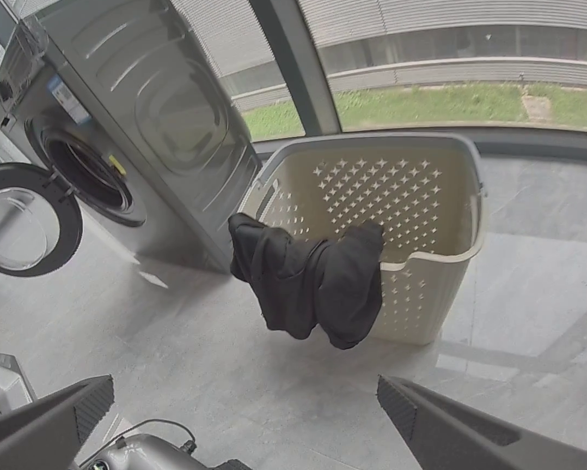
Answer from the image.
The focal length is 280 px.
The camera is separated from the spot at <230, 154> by 78.9 cm.
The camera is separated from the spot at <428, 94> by 82.3 cm.
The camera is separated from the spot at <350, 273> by 37.4 cm.
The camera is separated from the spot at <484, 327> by 55.0 cm.
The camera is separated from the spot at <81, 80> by 39.2 cm.
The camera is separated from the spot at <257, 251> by 42.4 cm.
